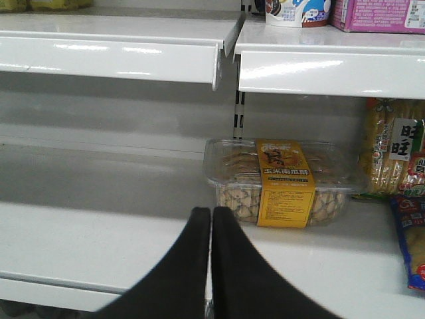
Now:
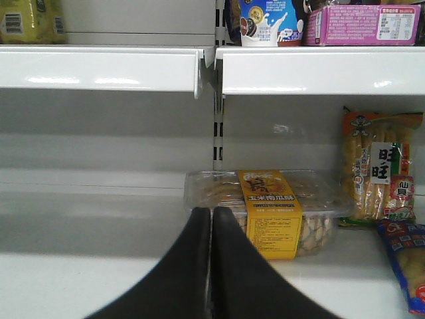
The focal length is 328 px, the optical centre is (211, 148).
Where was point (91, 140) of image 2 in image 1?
[117, 103]
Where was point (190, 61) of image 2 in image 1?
[210, 53]
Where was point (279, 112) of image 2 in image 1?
hidden
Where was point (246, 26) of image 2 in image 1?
[270, 4]
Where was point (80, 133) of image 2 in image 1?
[106, 95]
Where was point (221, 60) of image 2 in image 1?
[239, 55]
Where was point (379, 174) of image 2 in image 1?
[399, 150]
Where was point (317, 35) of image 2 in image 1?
[343, 19]
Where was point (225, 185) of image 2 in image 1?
[243, 156]
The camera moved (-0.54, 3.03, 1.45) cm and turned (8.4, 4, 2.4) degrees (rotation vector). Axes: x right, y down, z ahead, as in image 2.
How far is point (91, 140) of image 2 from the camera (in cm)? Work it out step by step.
In image 1: (117, 103)
Lens distortion: small
Corrected for the turn = (117, 103) rotated by (-8.4, -4, -2.4) degrees = (92, 155)
Parallax in y = 155 - 140 = 15 px
Pixels from centre = 155 - 148 = 7 px
Depth = (focal length × move down - pixels from centre × move ahead) / parallax = (328 × 3.03 - 7 × 1.45) / 15 = (993.84 - 10.15) / 15 = 983.69 / 15 = 65.6 cm
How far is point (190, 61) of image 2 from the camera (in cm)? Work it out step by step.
In image 1: (210, 53)
Lens distortion: small
Corrected for the turn = (210, 53) rotated by (-8.4, -4, -2.4) degrees = (185, 104)
Parallax in y = 104 - 61 = 43 px
Pixels from centre = 104 - 148 = -44 px
Depth = (focal length × move down - pixels from centre × move ahead) / parallax = (328 × 3.03 - (-44) × 1.45) / 43 = (993.84 - (-63.8)) / 43 = 1057.64 / 43 = 24.6 cm
